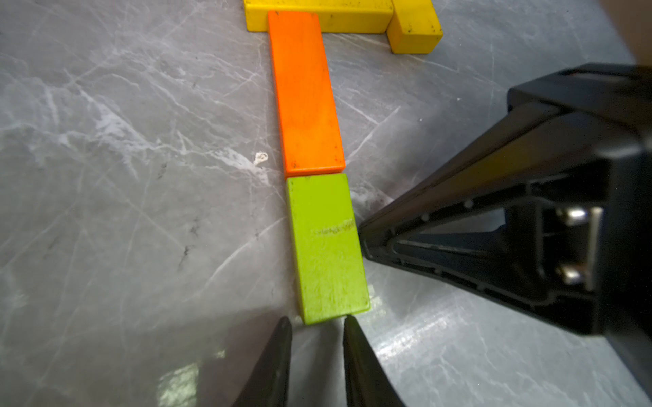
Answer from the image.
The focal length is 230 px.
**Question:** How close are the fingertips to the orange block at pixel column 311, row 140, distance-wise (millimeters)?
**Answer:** 78mm.

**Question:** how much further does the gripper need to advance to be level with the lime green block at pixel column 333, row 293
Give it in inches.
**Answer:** 0.2in.

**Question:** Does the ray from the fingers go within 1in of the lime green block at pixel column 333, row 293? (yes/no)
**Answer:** Yes.

